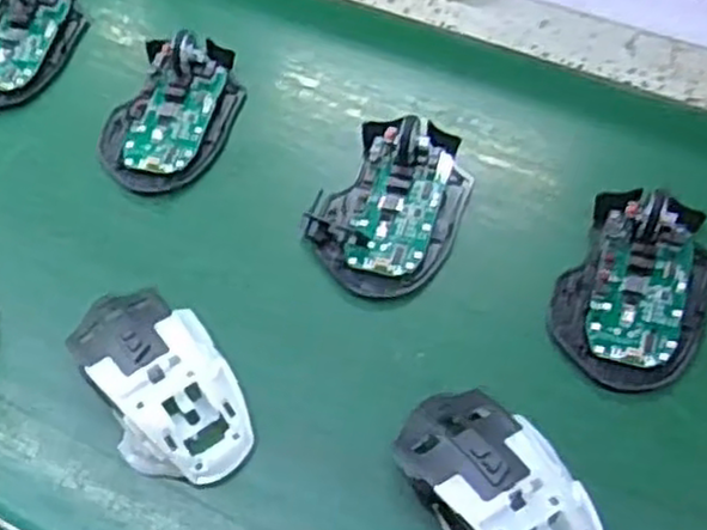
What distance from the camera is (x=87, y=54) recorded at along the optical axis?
56.8cm

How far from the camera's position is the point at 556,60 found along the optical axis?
564mm

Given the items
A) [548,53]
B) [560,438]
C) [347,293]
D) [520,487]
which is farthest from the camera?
[548,53]

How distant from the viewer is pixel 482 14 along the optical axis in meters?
0.587

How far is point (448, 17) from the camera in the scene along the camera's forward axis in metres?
0.589

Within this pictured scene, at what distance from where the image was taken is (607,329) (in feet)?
1.437

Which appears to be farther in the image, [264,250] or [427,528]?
[264,250]

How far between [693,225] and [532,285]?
0.291ft

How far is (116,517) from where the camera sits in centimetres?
39.3

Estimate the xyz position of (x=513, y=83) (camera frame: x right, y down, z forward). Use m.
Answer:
(0.098, -0.109, 0.554)

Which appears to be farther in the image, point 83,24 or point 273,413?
point 83,24

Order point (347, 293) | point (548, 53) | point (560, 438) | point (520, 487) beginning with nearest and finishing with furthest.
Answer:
point (520, 487)
point (560, 438)
point (347, 293)
point (548, 53)

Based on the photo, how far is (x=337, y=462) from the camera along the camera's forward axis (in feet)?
1.334

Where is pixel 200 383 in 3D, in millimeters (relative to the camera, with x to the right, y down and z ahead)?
(-74, 58, 407)

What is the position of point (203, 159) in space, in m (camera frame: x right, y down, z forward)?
(-0.090, -0.061, 0.519)

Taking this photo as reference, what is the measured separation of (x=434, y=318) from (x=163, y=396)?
0.147 m

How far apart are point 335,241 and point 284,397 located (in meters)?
0.097

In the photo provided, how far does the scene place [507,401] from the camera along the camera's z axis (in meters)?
0.423

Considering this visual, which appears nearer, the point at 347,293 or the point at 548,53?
the point at 347,293

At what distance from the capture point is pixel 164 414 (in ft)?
1.302

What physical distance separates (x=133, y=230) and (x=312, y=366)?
13.9 centimetres

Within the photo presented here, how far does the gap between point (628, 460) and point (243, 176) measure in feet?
0.869
